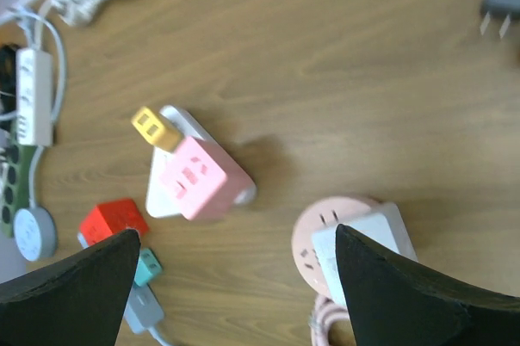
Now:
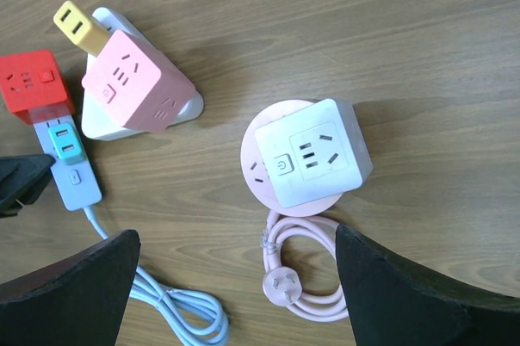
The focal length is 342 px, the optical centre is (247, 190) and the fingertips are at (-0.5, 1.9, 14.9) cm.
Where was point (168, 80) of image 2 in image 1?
[230, 180]
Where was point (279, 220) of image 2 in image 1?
[327, 304]
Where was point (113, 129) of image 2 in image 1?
[176, 212]
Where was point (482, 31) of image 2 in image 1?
[518, 145]
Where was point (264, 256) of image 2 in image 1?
[312, 336]
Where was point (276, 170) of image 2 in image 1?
[329, 269]
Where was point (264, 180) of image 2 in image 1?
[314, 267]
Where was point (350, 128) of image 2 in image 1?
[399, 236]
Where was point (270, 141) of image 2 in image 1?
[325, 244]
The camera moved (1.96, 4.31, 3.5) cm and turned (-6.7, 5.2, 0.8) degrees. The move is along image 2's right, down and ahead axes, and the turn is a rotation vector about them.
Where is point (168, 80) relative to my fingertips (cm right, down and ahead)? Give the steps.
In image 1: (230, 180)
Lens distortion: small
With the camera's turn undone = (230, 180) rotated by (6.7, -5.2, -0.8) degrees = (198, 140)
Disparity in y = 140 - 80 = 60 px
Pixels from centre = 140 - 190 = -50 px
Depth = (focal length * move down - pixels from centre * move ahead) / disparity = (342 * 4.31 - (-50) * 3.5) / 60 = (1474.02 - (-175)) / 60 = 1649.02 / 60 = 27.5 cm
Right of the camera ≈ -6.4 cm
Down from the camera ≈ -9.0 cm
From the fingertips = (right, down, depth) - fingertips = (-6.4, -9.0, 27.5) - (-0.5, 1.9, 14.9) = (-5.9, -10.9, 12.6) cm
Between the fingers? no
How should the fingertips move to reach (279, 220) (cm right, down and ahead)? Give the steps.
In image 1: (327, 304)
Lens distortion: small
With the camera's turn undone = (327, 304) rotated by (6.7, -5.2, -0.8) degrees = (294, 259)
Disparity in y = 259 - 220 = 39 px
Pixels from centre = 259 - 190 = 69 px
Depth = (focal length * move down - pixels from centre * move ahead) / disparity = (342 * 4.31 - 69 * 3.5) / 39 = (1474.02 - 241.5) / 39 = 1232.52 / 39 = 31.6 cm
Right of the camera = (x - centre x) * depth / focal length = (279 - 247) * 31.6 / 342 = 3.0 cm
Down from the camera = (y - centre y) * depth / focal length = (220 - 190) * 31.6 / 342 = 2.8 cm
From the fingertips = (right, down, depth) - fingertips = (3.0, 2.8, 31.6) - (-0.5, 1.9, 14.9) = (3.5, 0.9, 16.7) cm
Between the fingers? no
